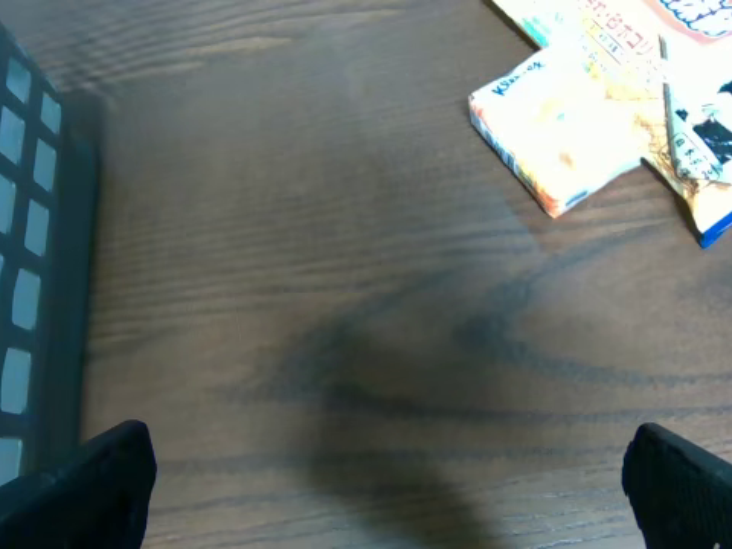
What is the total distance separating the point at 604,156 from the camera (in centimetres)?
22.1

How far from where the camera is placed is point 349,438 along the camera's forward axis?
0.730 feet

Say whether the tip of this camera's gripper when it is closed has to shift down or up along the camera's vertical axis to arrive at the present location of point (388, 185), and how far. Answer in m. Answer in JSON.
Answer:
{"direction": "up", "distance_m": 0.081}

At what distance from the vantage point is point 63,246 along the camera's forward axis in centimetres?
26.2

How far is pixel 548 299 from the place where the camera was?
226mm

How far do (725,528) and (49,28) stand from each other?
18.33 inches

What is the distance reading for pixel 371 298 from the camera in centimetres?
24.4

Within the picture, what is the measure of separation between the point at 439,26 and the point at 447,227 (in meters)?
0.136

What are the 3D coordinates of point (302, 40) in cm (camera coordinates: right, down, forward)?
(-4.0, -14.9, 31.5)

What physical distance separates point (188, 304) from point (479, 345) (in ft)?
0.495

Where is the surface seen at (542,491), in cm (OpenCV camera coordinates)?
(7.2, 8.9, 19.9)

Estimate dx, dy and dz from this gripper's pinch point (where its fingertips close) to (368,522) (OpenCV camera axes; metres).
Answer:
(-0.002, 0.071, 0.114)

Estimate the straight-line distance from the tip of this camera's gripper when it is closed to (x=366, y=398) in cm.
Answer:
13.4

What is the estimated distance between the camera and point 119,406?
0.821 ft

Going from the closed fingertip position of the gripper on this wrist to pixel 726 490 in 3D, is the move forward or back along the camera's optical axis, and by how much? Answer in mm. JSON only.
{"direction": "back", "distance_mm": 31}

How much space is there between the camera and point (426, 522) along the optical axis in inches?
8.04

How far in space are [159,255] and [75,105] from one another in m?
0.140

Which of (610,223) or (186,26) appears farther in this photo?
(186,26)

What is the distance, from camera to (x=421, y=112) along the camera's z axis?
27.8 cm

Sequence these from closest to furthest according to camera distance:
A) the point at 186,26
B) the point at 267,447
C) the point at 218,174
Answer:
the point at 267,447 < the point at 218,174 < the point at 186,26

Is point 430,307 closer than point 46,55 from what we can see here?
Yes

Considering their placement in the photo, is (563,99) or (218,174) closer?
(563,99)

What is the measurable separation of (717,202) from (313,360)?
0.196 metres

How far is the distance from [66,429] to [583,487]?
0.236 m

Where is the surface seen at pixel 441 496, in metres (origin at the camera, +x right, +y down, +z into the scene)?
(0.032, 0.093, 0.207)

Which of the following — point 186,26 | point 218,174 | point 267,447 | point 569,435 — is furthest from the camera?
point 186,26

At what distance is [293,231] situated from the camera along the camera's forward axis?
266 mm
